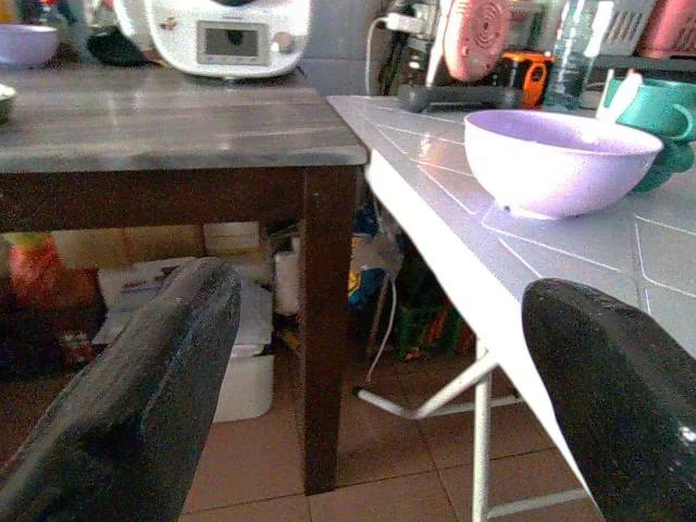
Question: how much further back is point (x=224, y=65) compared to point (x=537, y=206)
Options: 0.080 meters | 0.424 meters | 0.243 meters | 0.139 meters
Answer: 0.424 meters

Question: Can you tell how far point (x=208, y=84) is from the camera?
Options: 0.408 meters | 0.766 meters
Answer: 0.766 meters

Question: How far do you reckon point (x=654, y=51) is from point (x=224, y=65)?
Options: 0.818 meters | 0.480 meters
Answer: 0.818 meters

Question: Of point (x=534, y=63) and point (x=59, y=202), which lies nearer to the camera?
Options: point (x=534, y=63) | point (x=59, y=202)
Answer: point (x=59, y=202)

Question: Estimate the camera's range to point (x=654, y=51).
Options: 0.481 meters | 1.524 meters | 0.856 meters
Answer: 0.856 meters

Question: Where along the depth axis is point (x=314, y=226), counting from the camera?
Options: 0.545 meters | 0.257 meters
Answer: 0.545 meters

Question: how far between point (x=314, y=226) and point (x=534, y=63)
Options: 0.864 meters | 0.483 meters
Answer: 0.483 meters

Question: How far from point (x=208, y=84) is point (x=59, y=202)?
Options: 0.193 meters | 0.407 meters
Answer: 0.407 meters

